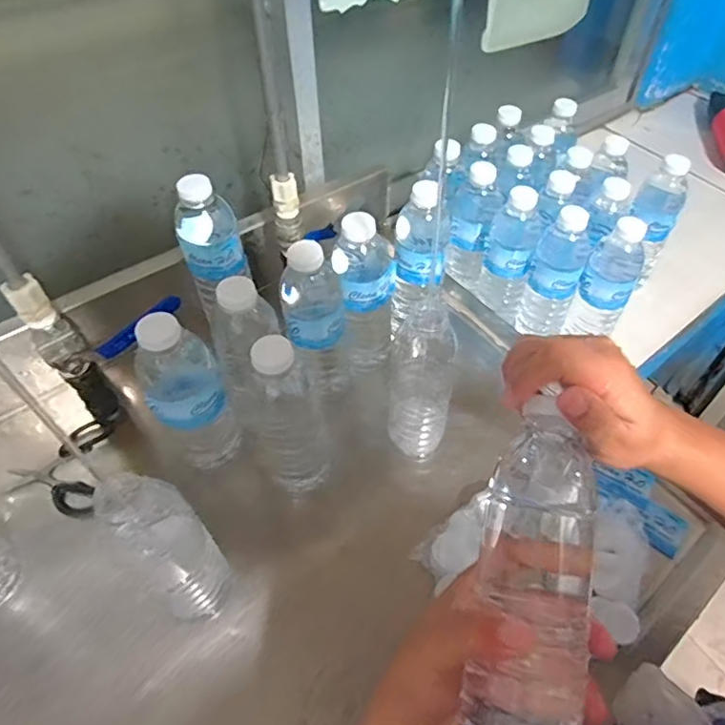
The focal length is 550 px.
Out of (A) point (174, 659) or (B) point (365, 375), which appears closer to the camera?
(A) point (174, 659)

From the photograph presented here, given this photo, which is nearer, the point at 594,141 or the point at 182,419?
the point at 182,419

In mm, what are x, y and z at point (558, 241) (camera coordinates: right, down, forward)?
(234, -144, 625)

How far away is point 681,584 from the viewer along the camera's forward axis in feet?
1.69

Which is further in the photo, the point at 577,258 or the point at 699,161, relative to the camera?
the point at 699,161

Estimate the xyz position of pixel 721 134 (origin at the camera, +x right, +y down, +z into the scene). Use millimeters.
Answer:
(676, -430, 950)

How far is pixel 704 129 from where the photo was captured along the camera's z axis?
3.331 feet

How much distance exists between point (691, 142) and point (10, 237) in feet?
3.75

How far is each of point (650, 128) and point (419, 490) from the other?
0.91 meters

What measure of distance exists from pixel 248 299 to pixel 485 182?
33.1 cm

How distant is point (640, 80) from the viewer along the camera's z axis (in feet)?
3.43

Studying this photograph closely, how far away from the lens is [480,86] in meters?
0.82

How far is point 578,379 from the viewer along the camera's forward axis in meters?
0.28

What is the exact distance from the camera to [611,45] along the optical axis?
3.638ft

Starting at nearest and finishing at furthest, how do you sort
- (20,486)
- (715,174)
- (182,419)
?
(182,419)
(20,486)
(715,174)

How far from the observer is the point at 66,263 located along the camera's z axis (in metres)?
0.68

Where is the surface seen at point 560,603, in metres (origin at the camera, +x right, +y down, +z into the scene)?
(0.108, 0.129, 0.296)

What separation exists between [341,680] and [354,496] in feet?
0.59

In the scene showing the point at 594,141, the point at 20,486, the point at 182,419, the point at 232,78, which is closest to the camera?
the point at 182,419

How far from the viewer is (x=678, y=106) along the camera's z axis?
1076mm

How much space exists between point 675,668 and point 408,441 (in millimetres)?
1110

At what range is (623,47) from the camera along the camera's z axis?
108.8 centimetres

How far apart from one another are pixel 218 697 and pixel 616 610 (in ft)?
1.16
